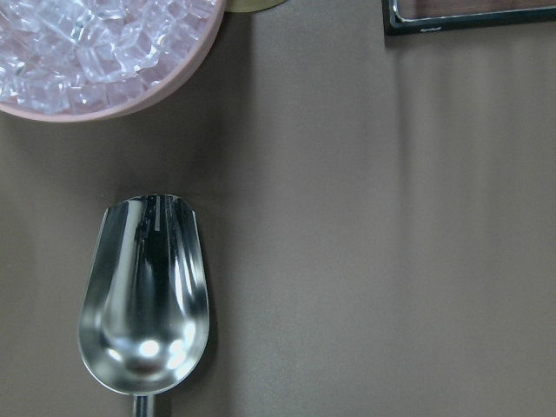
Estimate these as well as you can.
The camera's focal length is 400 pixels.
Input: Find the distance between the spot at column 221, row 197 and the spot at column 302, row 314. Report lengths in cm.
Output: 11.7 centimeters
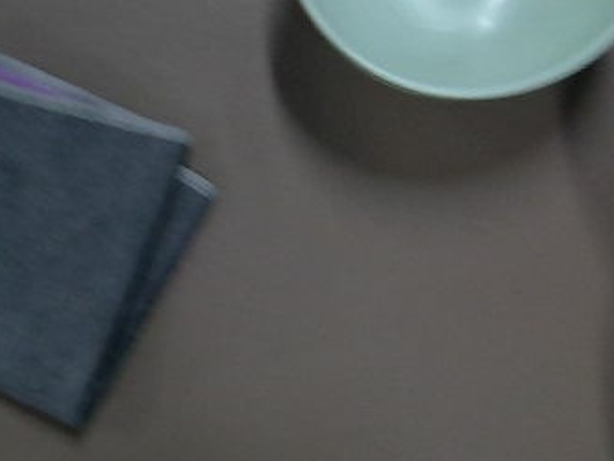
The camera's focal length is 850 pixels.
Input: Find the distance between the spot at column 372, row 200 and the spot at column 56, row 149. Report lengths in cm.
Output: 13.3 centimeters
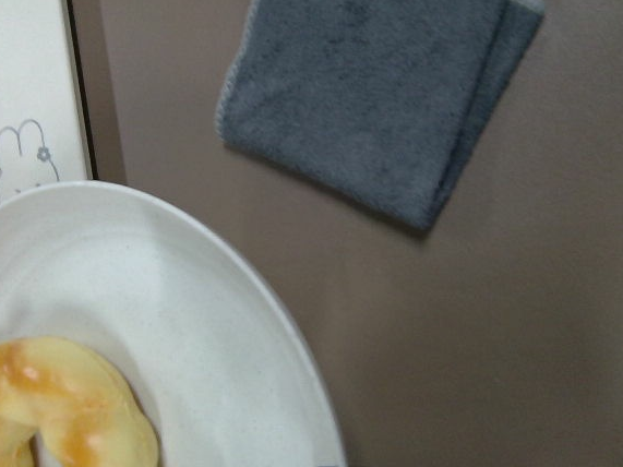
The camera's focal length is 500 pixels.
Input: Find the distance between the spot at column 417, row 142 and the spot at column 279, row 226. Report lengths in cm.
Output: 8.4 centimeters
